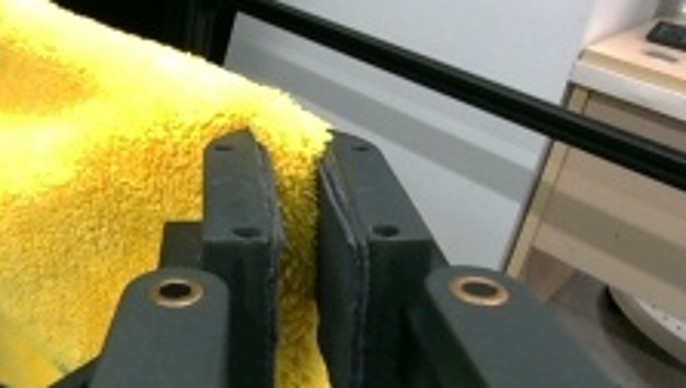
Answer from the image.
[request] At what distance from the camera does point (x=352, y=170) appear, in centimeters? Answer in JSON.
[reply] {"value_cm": 9.9}
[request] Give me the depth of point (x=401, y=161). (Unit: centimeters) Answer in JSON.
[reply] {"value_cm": 152.3}
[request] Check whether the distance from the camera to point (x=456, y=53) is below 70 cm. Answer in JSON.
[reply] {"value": false}
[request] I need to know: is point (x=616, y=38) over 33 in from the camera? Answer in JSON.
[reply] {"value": true}
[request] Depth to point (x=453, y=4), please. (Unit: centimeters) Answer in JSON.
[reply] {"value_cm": 133.3}
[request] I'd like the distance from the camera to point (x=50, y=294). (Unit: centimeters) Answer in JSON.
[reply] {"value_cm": 14.5}
